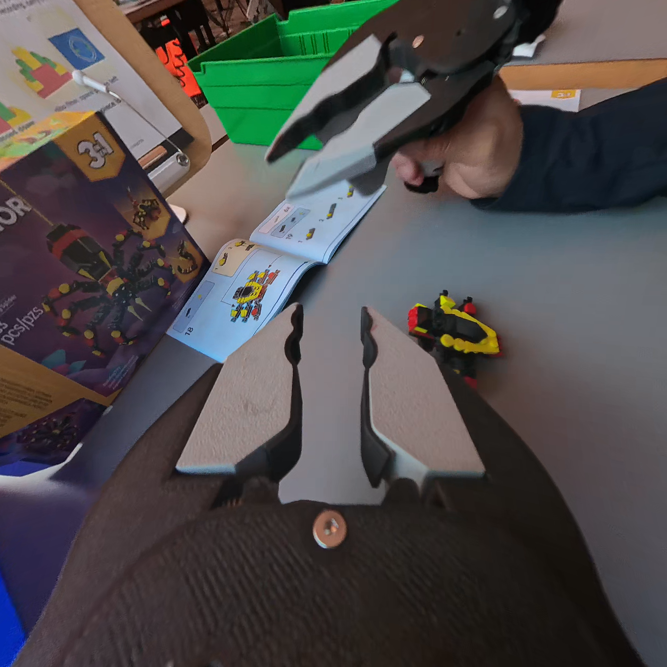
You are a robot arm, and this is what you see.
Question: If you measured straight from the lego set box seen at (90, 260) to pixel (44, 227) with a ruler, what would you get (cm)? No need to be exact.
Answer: 3

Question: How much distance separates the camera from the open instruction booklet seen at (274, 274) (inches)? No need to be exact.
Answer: 10

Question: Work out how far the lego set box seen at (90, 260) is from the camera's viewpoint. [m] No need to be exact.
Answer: 0.19

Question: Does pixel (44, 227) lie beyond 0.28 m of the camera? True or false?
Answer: False

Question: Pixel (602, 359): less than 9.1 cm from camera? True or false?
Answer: False

